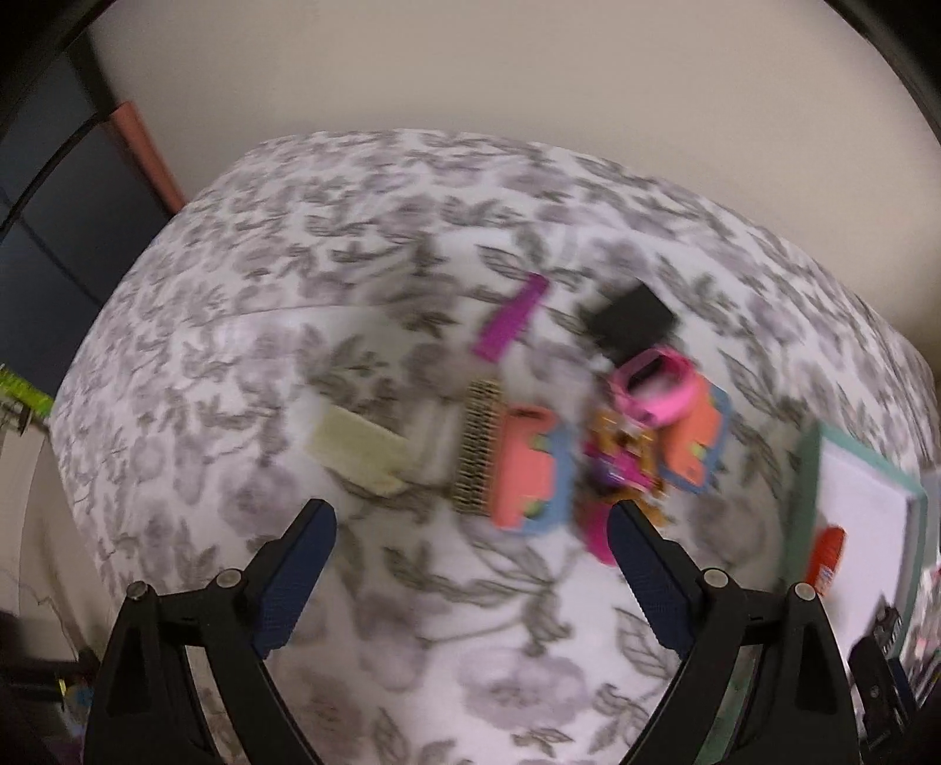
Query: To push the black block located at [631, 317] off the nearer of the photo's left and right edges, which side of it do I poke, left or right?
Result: Left
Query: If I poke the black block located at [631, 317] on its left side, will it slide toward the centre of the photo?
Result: No
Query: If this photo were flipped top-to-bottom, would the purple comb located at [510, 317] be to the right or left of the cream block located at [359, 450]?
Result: Right
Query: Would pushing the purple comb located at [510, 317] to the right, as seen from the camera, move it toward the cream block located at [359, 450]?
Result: No
